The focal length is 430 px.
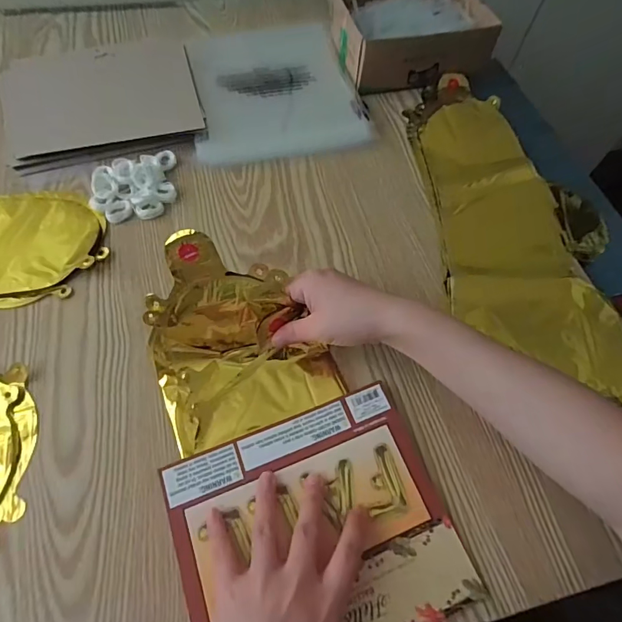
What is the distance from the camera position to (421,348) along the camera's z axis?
0.328 metres

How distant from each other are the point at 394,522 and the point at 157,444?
19.1 cm

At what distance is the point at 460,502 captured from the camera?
1.129ft

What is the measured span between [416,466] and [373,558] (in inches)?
2.93

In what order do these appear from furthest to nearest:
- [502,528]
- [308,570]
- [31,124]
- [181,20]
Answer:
[181,20], [31,124], [502,528], [308,570]

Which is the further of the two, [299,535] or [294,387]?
[294,387]

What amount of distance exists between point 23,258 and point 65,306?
0.068 m

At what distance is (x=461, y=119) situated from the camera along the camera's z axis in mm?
539

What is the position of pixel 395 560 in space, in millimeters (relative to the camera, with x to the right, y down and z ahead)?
(60, 178, 320)

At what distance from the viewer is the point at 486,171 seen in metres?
0.496

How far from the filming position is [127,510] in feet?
1.068

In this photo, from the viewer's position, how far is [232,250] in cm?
43.6

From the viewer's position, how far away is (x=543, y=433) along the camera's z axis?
0.303 meters

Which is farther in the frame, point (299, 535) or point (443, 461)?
point (443, 461)

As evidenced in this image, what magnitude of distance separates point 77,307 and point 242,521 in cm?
24.0

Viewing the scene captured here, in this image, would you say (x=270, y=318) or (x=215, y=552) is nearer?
(x=215, y=552)

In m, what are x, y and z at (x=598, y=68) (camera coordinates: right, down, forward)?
(0.491, -0.414, 0.735)

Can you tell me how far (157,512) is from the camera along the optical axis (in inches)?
12.82

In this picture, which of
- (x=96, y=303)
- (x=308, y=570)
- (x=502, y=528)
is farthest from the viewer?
(x=96, y=303)

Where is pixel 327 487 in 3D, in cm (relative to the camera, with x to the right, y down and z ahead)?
(1.2, 13.6, 34.1)

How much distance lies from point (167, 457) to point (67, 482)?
0.076 metres

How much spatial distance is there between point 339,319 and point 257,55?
43.9 cm

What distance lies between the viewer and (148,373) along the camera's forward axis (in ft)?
1.220
